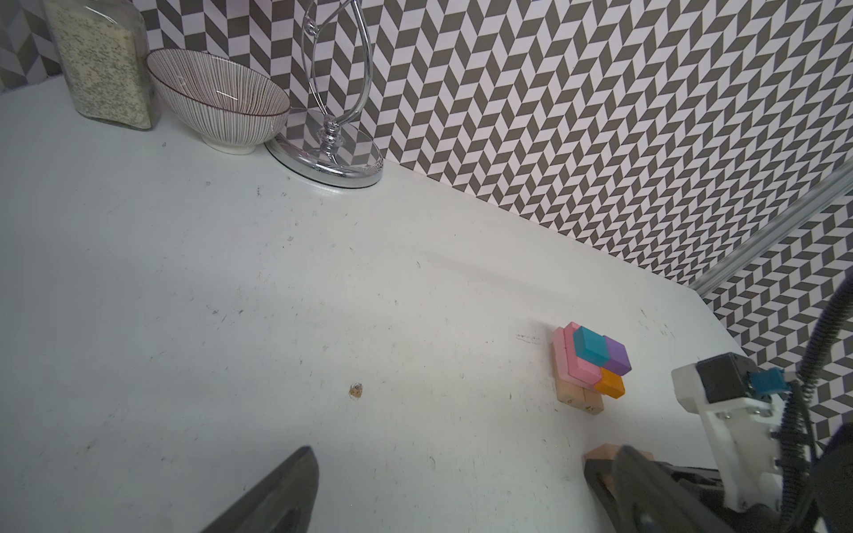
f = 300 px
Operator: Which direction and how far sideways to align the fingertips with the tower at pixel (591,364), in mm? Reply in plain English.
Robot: To be in line with the tower at pixel (591,364), the fingertips should slide 138 mm to the right.
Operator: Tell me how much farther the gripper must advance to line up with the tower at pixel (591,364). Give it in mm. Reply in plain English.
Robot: Moving straight along its axis, the tool tip reaches the level of the tower at pixel (591,364) after 178 mm.
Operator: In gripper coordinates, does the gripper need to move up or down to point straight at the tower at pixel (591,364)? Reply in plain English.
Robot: To aim directly at the tower at pixel (591,364), the end effector must shift, in its own frame, down.
